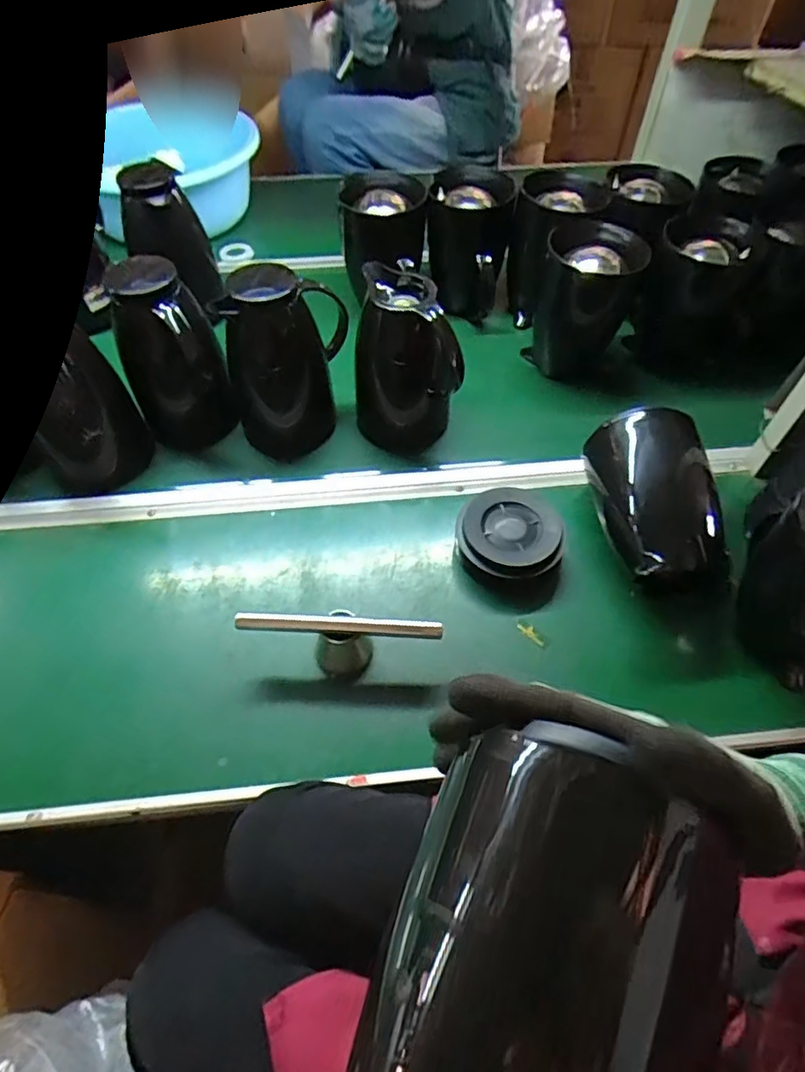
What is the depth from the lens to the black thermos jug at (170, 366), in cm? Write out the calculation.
Edge pixels: (127, 257), (208, 449)
True size across the line of sight ≈ 26.4 cm
Size in pixels = √((208 - 127)² + (449 - 257)²) = 208 px
Focal length ≈ 580 px
Depth = focal length × true size / size in pixels = 580 × 26.4 / 208 = 73.6 cm
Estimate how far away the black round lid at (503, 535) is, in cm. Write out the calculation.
Edge pixels: (455, 542), (565, 542)
True size across the line of sight ≈ 12.7 cm
Size in pixels = 565 - 455 = 110 px
Depth = focal length × true size / size in pixels = 580 × 12.7 / 110 = 67.0 cm
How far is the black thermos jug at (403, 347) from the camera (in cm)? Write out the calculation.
Edge pixels: (402, 261), (402, 456)
True size across the line of sight ≈ 25.0 cm
Size in pixels = 456 - 261 = 195 px
Depth = focal length × true size / size in pixels = 580 × 25.0 / 195 = 74.4 cm
